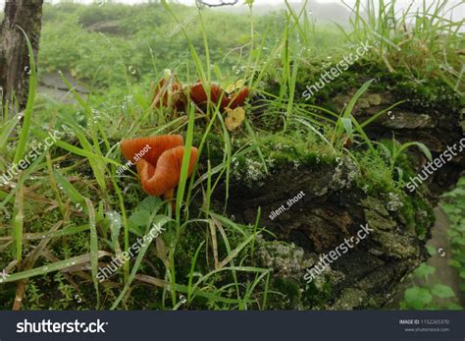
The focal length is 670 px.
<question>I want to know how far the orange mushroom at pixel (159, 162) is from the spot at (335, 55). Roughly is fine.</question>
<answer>33 centimeters</answer>
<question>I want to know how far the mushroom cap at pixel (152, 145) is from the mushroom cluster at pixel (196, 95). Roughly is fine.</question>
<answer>10 centimeters</answer>
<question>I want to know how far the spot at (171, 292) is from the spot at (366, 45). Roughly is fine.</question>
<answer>41 centimeters</answer>
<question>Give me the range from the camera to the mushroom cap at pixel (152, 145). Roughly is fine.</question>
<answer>About 54 centimeters from the camera.</answer>
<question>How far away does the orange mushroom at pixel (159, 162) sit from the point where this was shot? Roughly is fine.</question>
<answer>Maybe 52 centimeters.</answer>
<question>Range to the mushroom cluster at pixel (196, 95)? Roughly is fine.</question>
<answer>Depth: 62 centimeters.</answer>
